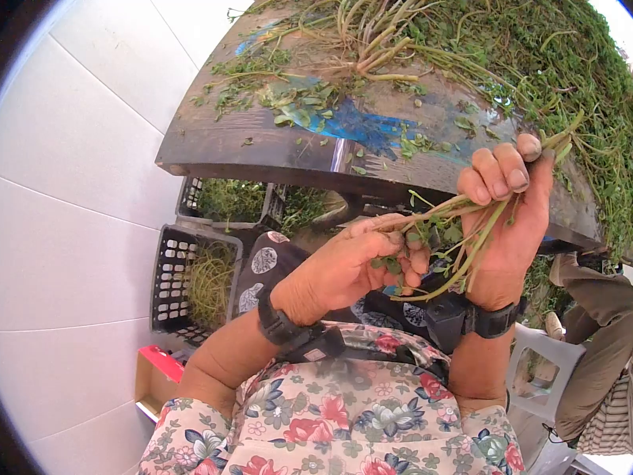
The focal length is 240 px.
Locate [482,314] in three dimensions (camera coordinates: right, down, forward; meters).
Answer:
(0.149, 0.070, 0.175)

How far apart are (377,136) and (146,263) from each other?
916mm

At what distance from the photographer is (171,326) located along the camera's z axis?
33.24 inches

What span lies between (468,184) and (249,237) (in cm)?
75.3

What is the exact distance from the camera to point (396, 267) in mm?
230

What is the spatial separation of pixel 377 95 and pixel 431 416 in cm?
33.4

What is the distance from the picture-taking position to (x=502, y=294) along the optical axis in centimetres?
15.8

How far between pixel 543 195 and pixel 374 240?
142mm

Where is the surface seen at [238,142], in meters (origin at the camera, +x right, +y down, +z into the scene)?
(-0.083, -0.100, 0.234)

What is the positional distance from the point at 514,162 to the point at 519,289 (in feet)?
0.387

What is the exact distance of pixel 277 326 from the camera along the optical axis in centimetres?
22.6

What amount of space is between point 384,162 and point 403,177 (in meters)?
0.023

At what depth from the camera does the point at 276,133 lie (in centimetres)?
23.0

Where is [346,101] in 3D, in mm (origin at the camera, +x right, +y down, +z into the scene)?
(28, -144, 226)

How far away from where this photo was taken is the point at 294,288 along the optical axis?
223 mm

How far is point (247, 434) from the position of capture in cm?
15.3

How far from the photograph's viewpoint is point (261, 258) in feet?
1.668

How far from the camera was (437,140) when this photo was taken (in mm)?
208

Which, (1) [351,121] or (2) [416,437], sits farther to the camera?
(1) [351,121]
